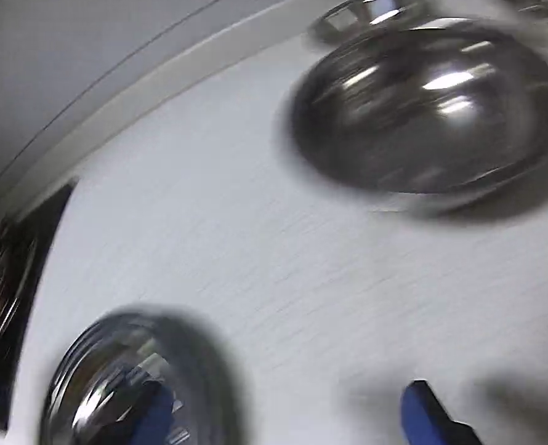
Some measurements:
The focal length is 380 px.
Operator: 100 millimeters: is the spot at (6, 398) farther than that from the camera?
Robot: Yep
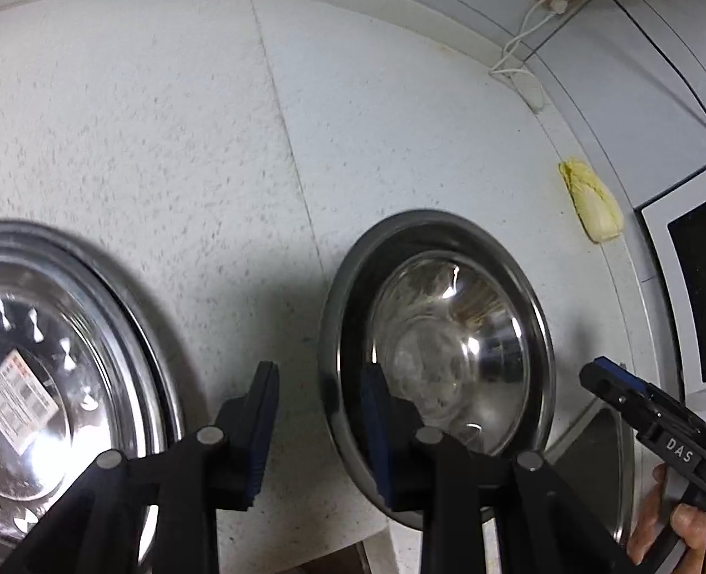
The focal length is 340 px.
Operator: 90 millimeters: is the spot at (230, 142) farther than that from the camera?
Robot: Yep
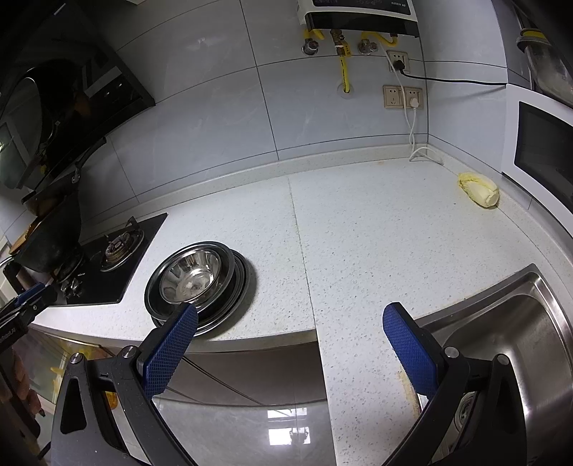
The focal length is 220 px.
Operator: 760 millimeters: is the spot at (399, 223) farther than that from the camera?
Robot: Nope
